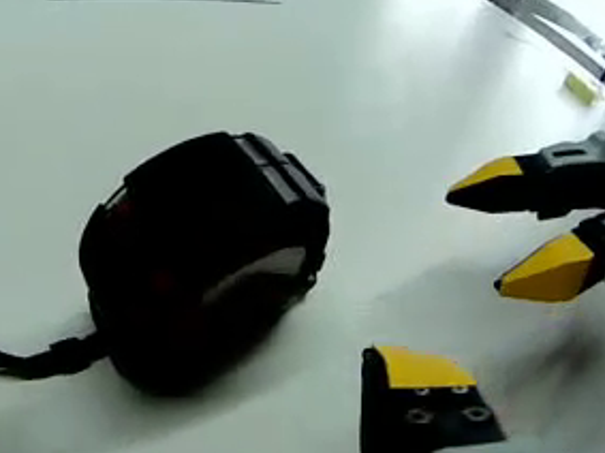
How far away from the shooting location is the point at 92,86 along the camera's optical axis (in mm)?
264

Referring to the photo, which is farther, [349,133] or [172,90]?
[349,133]

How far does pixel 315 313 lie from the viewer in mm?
213

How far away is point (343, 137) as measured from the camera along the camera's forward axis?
33.4 centimetres

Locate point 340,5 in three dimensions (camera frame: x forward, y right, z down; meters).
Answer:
(0.619, 0.071, -0.323)

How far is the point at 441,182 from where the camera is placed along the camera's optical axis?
34.5 cm

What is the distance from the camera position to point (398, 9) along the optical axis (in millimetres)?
747

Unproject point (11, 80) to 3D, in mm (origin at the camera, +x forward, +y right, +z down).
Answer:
(237, -186, -92)

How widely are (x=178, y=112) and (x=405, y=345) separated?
199mm

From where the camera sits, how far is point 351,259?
0.811ft

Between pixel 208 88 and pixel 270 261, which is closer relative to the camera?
pixel 270 261

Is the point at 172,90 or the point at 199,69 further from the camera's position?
the point at 199,69

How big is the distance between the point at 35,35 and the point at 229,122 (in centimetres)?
17.5

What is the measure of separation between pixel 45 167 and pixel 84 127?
4.3cm

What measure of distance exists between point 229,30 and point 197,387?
0.35m

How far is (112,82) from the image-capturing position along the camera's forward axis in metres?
0.28

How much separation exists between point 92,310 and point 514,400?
22.0 centimetres

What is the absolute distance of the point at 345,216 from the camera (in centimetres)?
26.9

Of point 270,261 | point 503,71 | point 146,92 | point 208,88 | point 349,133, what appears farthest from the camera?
point 503,71

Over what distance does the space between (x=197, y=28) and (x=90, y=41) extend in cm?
11.4

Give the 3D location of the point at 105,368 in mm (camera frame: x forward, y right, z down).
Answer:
(154, -70, 56)

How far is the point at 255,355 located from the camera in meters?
0.18

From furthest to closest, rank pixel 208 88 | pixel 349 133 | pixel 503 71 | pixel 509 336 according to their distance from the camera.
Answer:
pixel 503 71 > pixel 349 133 > pixel 208 88 > pixel 509 336
